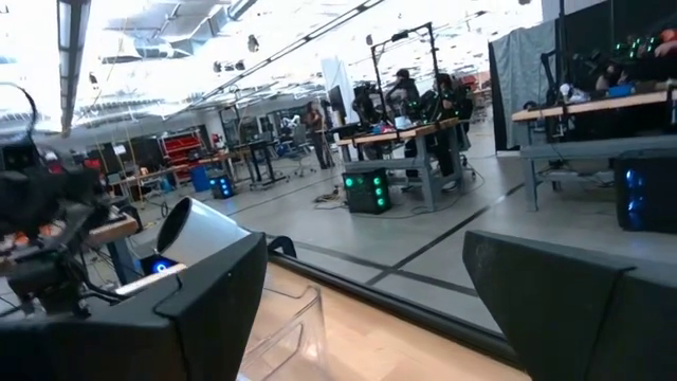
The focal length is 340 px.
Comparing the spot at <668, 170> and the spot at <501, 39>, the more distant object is the spot at <501, 39>.
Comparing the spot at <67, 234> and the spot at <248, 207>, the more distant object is the spot at <248, 207>.
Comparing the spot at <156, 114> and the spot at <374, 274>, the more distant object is the spot at <156, 114>.
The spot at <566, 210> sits 276 cm from the camera.
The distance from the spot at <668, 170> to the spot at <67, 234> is 280 cm.
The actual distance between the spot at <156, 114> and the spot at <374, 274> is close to 449 cm.
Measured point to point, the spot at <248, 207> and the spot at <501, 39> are 449 cm apart.
